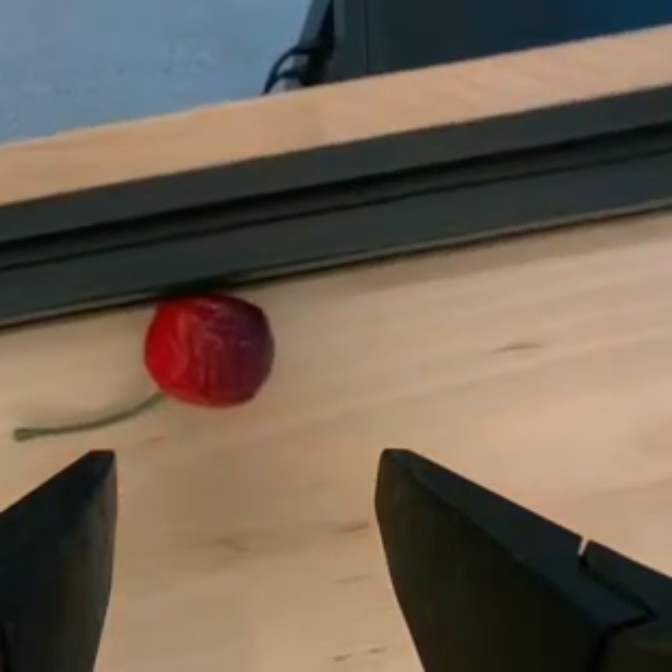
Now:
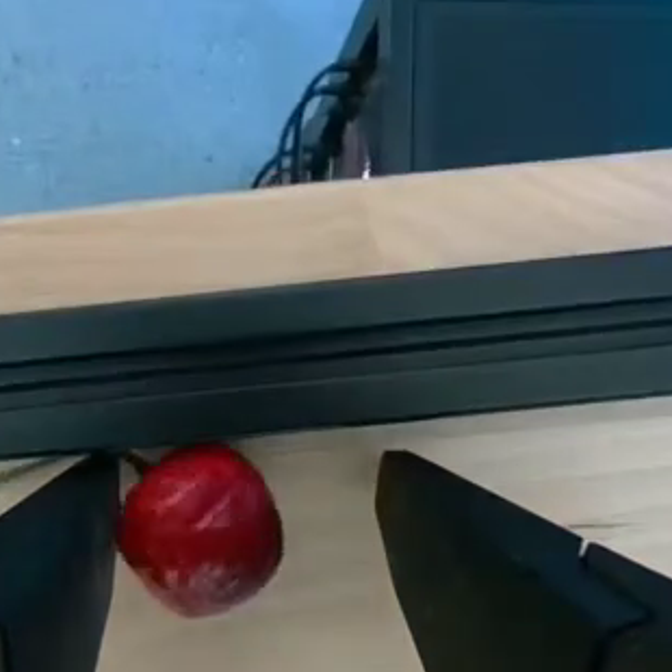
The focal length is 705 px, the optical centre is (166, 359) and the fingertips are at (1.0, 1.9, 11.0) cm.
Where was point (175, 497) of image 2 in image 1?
[184, 327]
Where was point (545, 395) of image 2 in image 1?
[476, 233]
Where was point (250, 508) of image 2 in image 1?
[252, 331]
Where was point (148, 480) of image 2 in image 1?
[160, 321]
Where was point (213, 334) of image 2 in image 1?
[201, 200]
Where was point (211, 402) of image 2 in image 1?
[205, 254]
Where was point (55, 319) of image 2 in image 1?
[62, 201]
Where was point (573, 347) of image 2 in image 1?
[492, 191]
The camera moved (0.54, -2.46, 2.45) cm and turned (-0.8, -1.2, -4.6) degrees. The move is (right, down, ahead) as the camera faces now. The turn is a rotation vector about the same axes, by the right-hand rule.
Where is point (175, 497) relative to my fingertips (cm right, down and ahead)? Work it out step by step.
Match in image 1: (184, 327)
Lens distortion: small
Corrected for the turn = (184, 327) rotated by (0.8, 1.2, 4.6) degrees = (202, 319)
Disparity in y = 319 - 497 = -178 px
Pixels from centre = 319 - 359 = -40 px
Depth = (focal length · move down - pixels from centre · move ahead) / disparity = (705 · (-2.46) - (-40) · 2.45) / (-178) = (-1734.3 - (-98)) / (-178) = -1636.3 / (-178) = 9.2 cm
Right of the camera = (x - centre x) · depth / focal length = (175 - 166) · 9.2 / 705 = 0.1 cm
Down from the camera = (y - centre y) · depth / focal length = (497 - 359) · 9.2 / 705 = 1.8 cm
Offset = (right, down, depth) - fingertips = (0.1, 1.8, 9.2) - (1.0, 1.9, 11.0) = (-0.9, -0.1, -1.8) cm
Would closing now pinch that exact spot? yes
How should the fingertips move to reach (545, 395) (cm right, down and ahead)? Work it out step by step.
Match in image 1: (476, 233)
Lens distortion: small
Corrected for the turn = (476, 233) rotated by (0.8, 1.2, 4.6) degrees = (504, 248)
Disparity in y = 248 - 395 = -147 px
Pixels from centre = 248 - 359 = -111 px
Depth = (focal length · move down - pixels from centre · move ahead) / disparity = (705 · (-2.46) - (-111) · 2.45) / (-147) = (-1734.3 - (-271.95)) / (-147) = -1462.35 / (-147) = 9.9 cm
Right of the camera = (x - centre x) · depth / focal length = (545 - 166) · 9.9 / 705 = 5.3 cm
Down from the camera = (y - centre y) · depth / focal length = (395 - 359) · 9.9 / 705 = 0.5 cm
Offset = (right, down, depth) - fingertips = (5.3, 0.5, 9.9) - (1.0, 1.9, 11.0) = (4.3, -1.4, -1.1) cm
Would closing now pinch that exact spot? maybe
